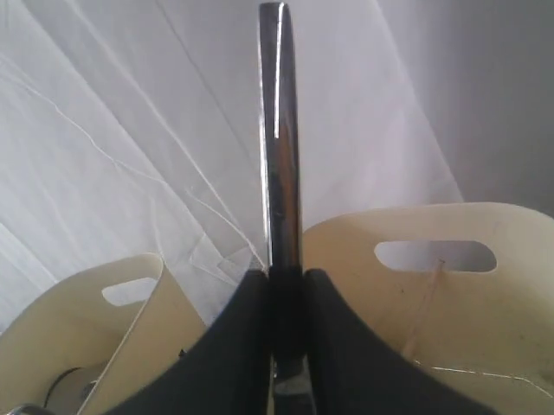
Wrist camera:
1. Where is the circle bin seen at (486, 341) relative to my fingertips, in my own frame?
Right: 5.5 inches; down: 4.8 inches; forward: 5.2 inches
